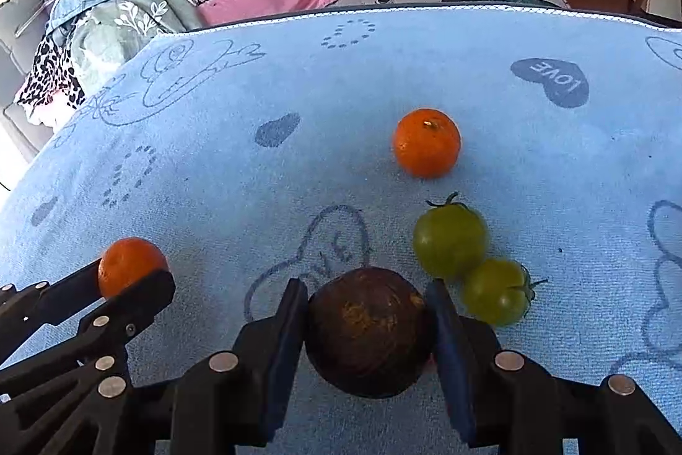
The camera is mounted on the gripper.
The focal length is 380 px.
Q: Hey, how wide's the orange at 427,136?
A: 3.8 centimeters
Q: What is the depth value of the green tomato at 451,234?
A: 16.2 centimeters
Q: closer one? the dark brown round fruit / the orange at 427,136
A: The dark brown round fruit
Q: Next, the distance between the green tomato at 451,234 and the dark brown round fruit at 372,330.
A: 7.5 centimeters
